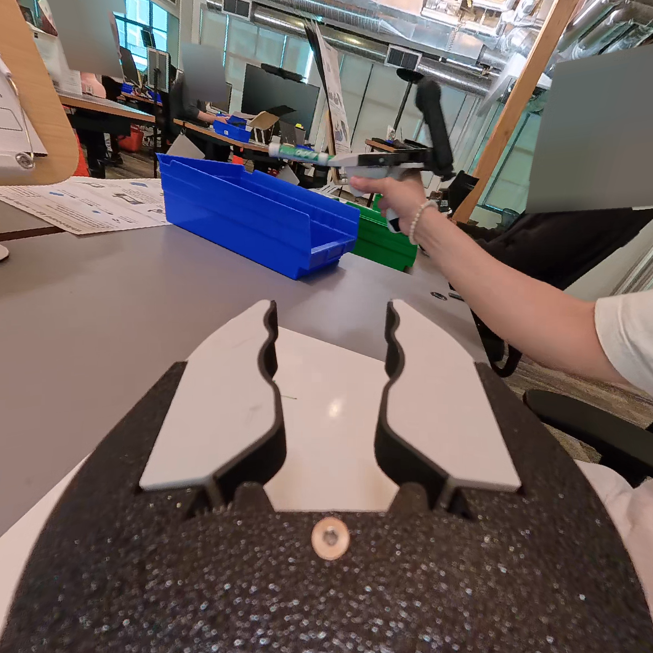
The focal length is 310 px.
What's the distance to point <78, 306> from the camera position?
28.8 centimetres
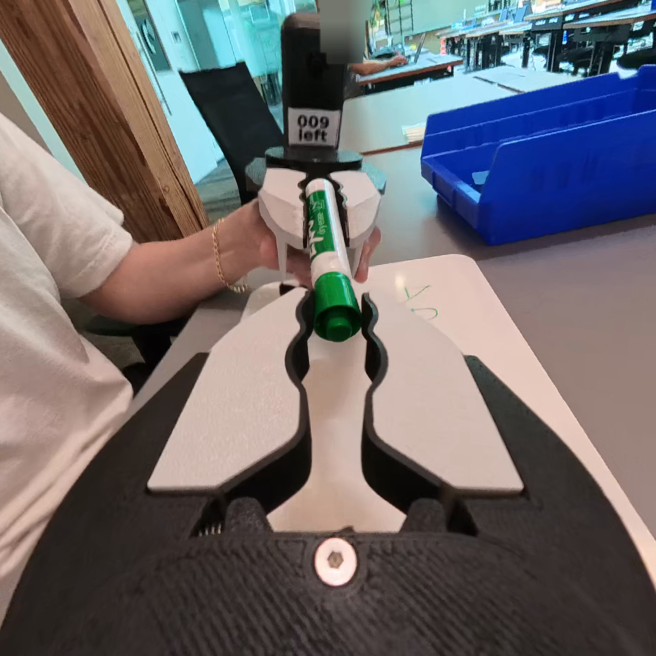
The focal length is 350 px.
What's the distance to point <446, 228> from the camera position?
41.2 centimetres
